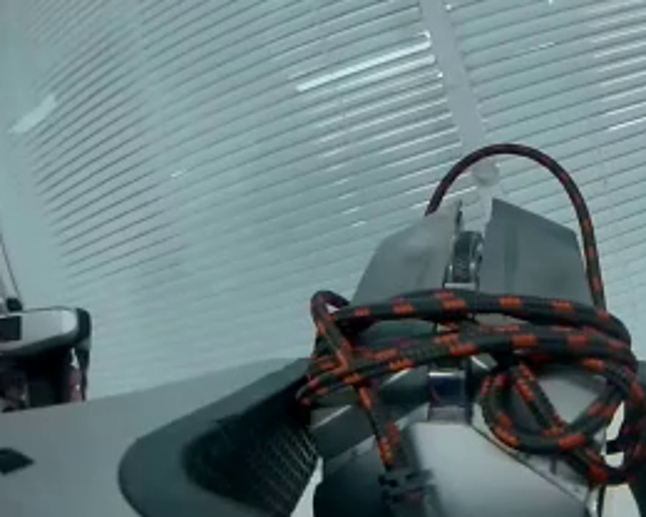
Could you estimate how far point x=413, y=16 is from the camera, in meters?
about 0.472 m
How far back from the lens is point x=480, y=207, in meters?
about 0.511 m
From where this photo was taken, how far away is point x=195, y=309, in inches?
about 29.2 in
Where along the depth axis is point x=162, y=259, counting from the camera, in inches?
about 29.1 in
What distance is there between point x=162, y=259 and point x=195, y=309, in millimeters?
about 108 mm
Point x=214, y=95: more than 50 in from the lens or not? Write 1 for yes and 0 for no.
0
